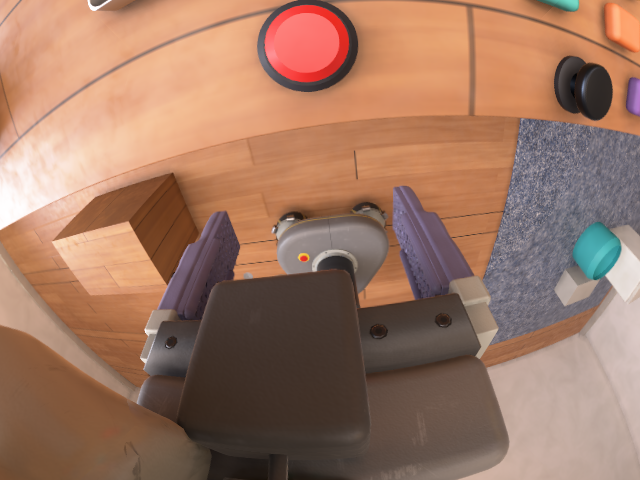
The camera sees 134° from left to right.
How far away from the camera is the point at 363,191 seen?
1.26 metres

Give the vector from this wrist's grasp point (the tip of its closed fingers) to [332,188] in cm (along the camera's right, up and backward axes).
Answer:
(6.2, 22.4, -108.7)

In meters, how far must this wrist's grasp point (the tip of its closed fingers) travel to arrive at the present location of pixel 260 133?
0.08

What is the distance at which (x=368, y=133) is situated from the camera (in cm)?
108.5

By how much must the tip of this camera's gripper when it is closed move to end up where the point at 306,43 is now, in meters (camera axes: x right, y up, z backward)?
(-0.002, 0.095, 0.034)

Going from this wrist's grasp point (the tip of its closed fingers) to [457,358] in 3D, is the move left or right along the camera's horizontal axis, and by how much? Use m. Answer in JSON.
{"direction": "right", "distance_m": 0.039}

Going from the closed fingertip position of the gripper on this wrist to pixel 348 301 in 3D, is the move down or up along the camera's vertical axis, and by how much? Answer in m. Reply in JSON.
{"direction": "down", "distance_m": 0.024}

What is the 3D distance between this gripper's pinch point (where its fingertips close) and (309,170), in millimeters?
1071

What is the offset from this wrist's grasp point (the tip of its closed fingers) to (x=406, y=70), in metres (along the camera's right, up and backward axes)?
(0.065, 0.106, -0.002)

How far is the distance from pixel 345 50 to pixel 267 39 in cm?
4.5

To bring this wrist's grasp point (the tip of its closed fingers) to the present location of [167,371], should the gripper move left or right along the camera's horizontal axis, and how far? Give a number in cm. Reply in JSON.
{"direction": "left", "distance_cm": 3.8}

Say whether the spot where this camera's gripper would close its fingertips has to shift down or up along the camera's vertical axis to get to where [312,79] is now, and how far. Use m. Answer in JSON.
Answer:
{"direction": "up", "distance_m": 0.081}

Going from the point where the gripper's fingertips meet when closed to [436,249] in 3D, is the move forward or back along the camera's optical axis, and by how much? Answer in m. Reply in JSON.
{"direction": "back", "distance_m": 0.057}

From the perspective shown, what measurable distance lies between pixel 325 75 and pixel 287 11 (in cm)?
4.5

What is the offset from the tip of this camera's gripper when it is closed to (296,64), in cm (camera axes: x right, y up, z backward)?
(-0.8, 8.5, 2.7)

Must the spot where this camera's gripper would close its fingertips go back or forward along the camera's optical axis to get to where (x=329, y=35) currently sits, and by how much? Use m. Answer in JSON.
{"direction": "back", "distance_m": 0.037}

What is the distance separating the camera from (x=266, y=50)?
5.08 inches

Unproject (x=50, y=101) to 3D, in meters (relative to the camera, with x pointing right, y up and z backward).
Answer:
(-0.252, 0.129, -0.143)

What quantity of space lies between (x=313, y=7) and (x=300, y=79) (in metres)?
0.04

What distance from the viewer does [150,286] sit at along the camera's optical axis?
103.0 cm
